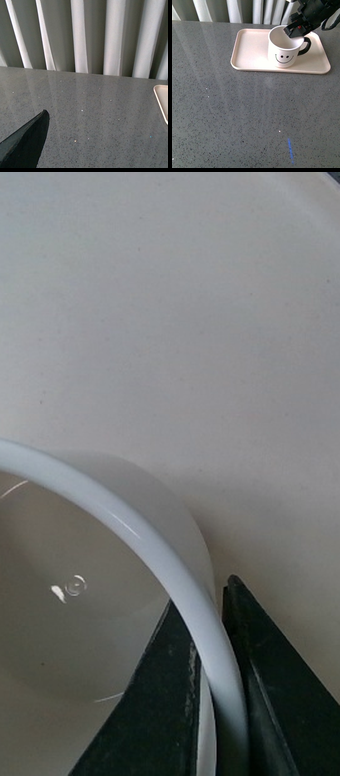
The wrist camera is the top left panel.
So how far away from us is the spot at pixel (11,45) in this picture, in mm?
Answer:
about 723 millimeters
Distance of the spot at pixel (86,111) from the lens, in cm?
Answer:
about 46 centimeters
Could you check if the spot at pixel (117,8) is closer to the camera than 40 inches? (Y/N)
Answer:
Y
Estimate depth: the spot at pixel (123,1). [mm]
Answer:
about 471 millimeters
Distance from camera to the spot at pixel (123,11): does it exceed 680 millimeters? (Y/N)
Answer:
N
